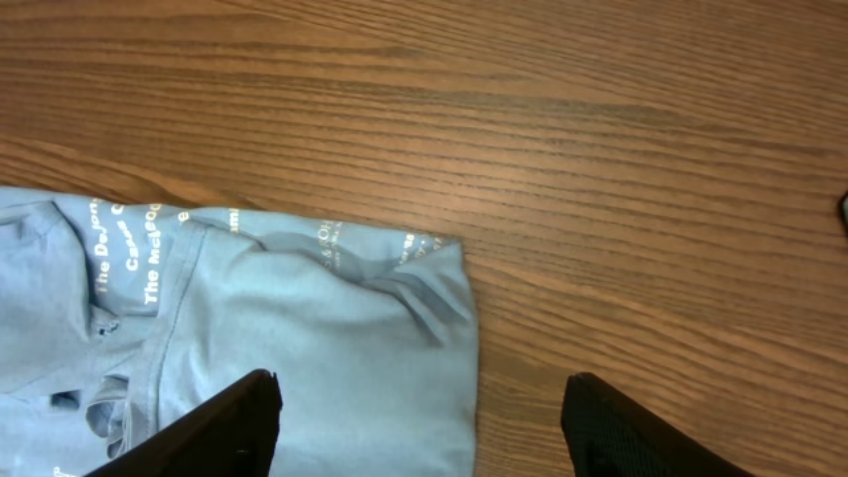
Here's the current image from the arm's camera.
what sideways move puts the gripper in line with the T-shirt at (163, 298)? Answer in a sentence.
I need to move sideways to line up with the T-shirt at (163, 298), and the move is 6.1 in left.
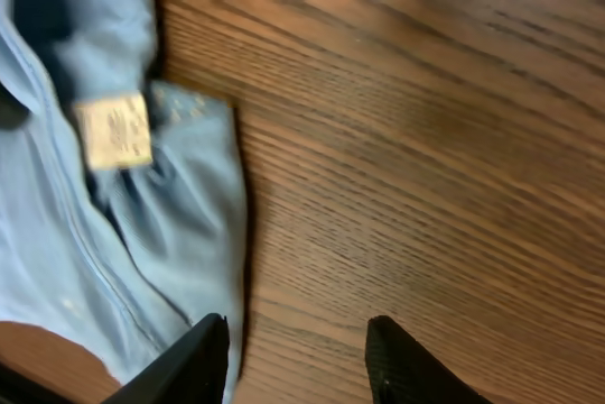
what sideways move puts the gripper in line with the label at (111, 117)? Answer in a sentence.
I need to move sideways to line up with the label at (111, 117), and the move is 3.2 in left.
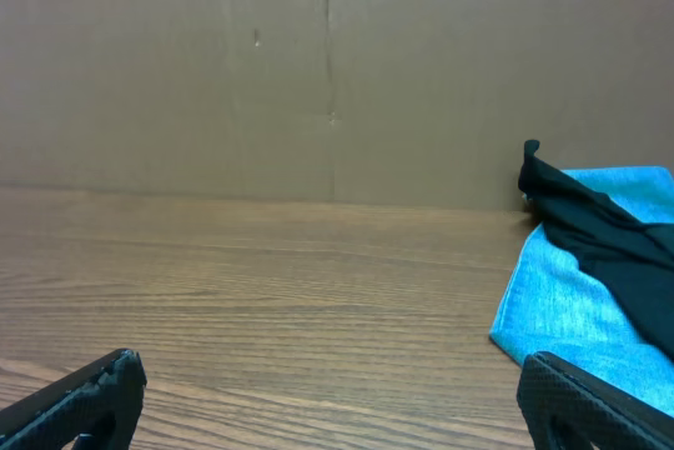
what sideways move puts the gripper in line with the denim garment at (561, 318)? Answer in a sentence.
I need to move sideways to line up with the denim garment at (561, 318), and the move is 8.3 in right.
